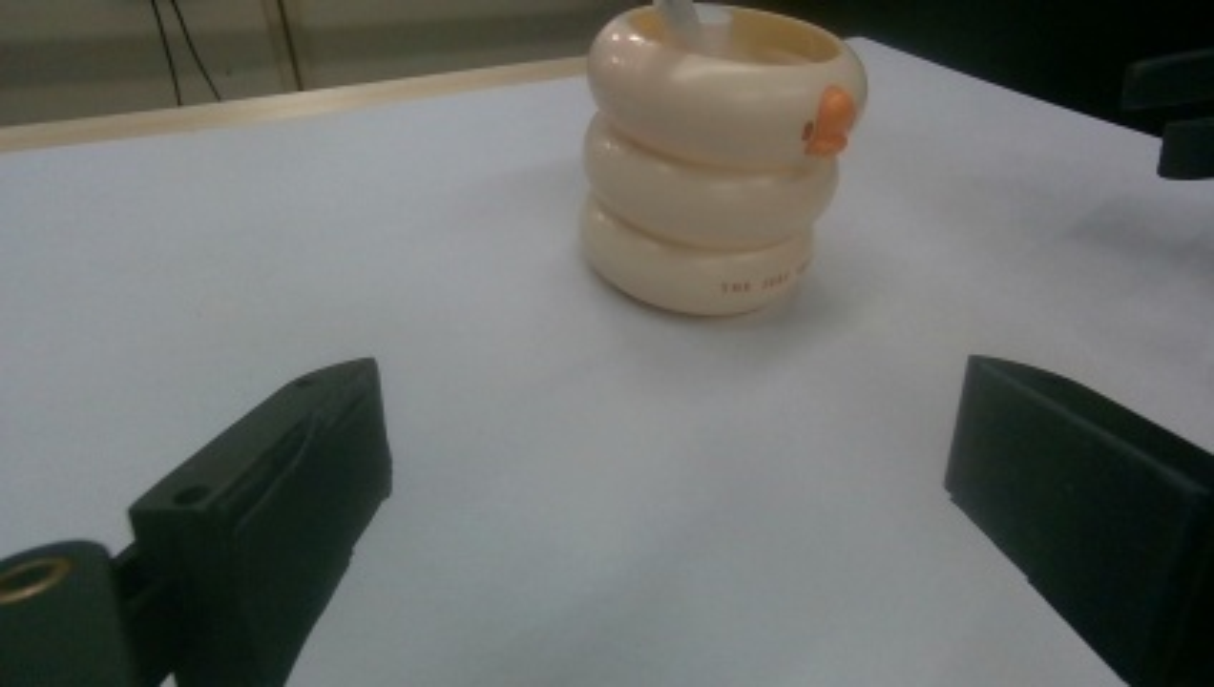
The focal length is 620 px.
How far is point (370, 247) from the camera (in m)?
0.275
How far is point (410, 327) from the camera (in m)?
0.238
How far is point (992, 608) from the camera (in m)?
0.172
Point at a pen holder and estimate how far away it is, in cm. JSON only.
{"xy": [720, 130], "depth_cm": 20.1}
